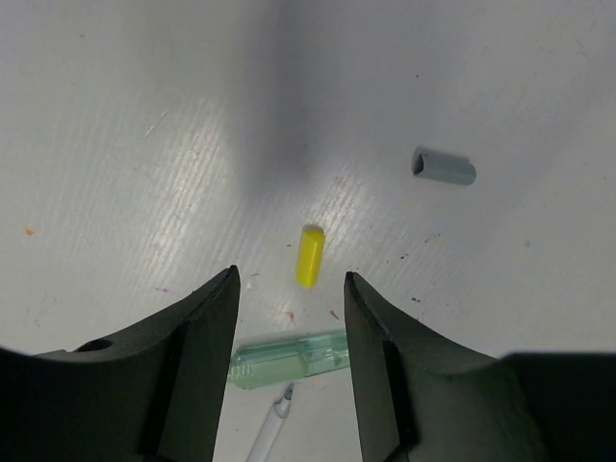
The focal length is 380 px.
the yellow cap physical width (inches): 0.5
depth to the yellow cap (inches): 8.1
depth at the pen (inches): 10.4
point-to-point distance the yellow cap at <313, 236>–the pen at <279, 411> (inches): 5.5
